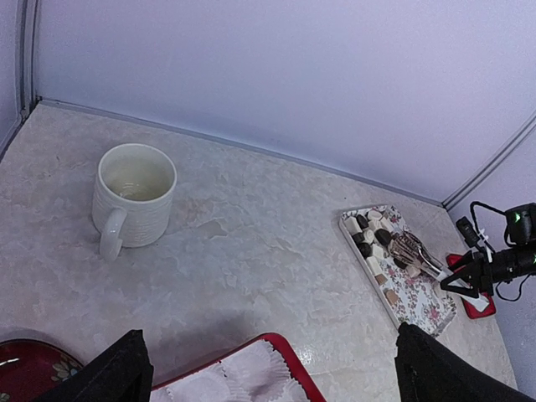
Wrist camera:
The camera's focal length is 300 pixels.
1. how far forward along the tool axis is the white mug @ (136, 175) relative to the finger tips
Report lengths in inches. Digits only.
10.4
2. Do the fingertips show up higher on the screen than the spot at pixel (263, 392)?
yes
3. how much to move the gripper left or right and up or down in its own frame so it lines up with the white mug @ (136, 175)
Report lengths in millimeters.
left: 166; down: 36
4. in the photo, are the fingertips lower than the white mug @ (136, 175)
yes
